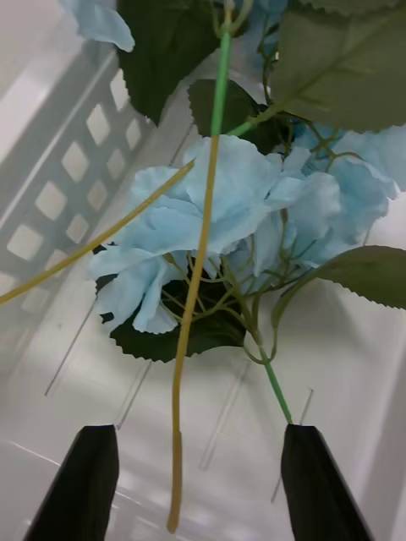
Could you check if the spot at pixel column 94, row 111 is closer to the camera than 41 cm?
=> Yes
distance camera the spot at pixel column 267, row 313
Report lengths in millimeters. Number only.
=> 230
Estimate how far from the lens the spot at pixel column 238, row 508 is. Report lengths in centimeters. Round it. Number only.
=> 20
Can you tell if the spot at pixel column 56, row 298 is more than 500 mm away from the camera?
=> No
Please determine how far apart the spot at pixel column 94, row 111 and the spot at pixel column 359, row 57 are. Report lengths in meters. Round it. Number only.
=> 0.13
